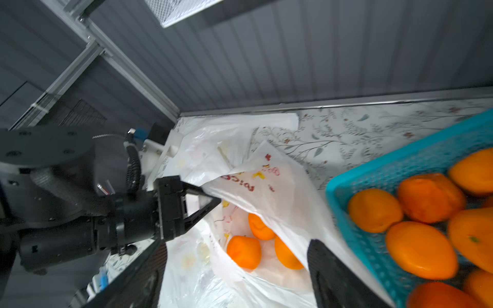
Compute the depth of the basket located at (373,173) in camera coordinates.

Roughly 28.8 centimetres.

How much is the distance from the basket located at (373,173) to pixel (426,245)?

Roughly 10.9 centimetres.

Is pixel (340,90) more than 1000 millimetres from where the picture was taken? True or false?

False.

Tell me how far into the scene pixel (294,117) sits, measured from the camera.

Roughly 48.3 centimetres.

